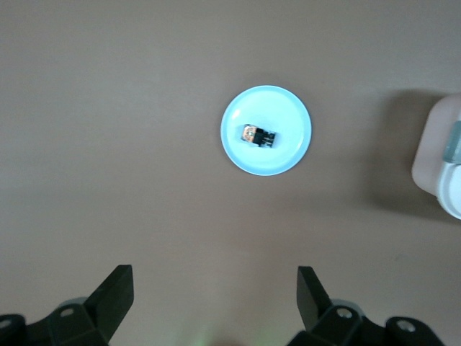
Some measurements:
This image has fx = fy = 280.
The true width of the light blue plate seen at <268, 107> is 18.9cm.
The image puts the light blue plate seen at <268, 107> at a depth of 58.4cm.
